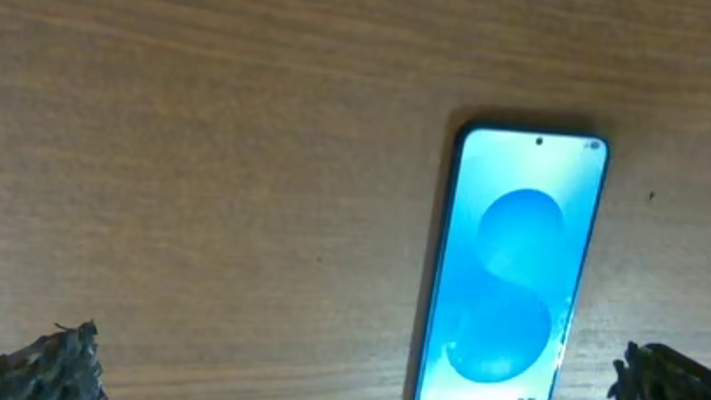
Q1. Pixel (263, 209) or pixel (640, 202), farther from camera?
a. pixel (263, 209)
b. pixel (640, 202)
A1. b

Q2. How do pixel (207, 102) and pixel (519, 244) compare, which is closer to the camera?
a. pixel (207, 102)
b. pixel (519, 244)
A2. a

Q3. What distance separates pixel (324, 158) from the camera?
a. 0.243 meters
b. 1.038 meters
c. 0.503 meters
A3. a

